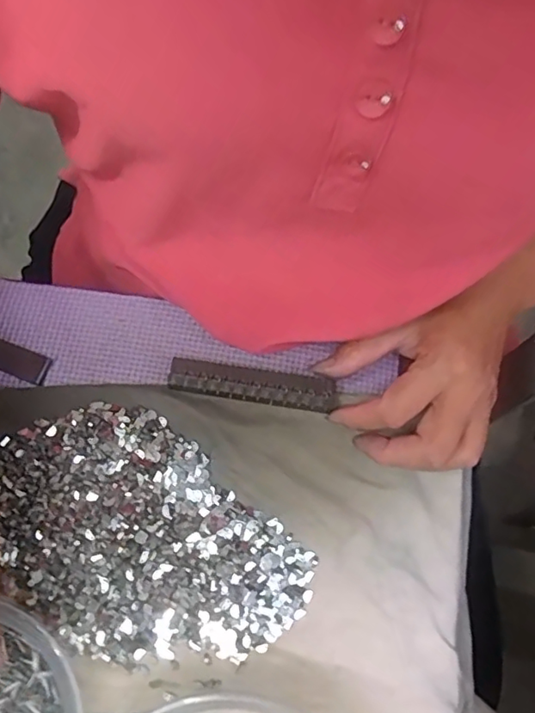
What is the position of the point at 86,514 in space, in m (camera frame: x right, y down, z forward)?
(-0.099, 0.087, 0.287)

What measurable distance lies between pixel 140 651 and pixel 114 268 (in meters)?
0.236

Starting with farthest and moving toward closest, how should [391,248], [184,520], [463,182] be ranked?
1. [184,520]
2. [391,248]
3. [463,182]

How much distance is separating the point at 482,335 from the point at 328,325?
82mm

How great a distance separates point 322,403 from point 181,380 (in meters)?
0.084

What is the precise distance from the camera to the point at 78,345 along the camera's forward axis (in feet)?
1.120

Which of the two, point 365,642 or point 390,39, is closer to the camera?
point 390,39

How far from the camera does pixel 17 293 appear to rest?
0.353m

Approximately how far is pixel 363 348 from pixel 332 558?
0.120 metres

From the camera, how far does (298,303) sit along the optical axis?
1.004ft

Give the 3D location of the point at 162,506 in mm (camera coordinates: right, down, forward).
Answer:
(-59, 84, 299)

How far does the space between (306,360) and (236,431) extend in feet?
0.207

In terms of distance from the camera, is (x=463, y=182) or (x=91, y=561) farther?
(x=91, y=561)

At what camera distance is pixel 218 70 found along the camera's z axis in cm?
21.1

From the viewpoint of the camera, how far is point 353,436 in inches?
12.90

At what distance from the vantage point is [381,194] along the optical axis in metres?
0.245

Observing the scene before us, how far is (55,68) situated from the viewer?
9.15 inches

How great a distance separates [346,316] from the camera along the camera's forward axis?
0.995 ft

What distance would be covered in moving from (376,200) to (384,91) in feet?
0.157

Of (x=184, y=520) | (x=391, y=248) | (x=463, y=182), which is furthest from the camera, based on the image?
(x=184, y=520)

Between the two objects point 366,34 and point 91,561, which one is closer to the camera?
point 366,34

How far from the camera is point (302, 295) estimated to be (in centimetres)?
30.3

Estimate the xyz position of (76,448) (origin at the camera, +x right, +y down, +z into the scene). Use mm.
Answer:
(-109, 53, 304)
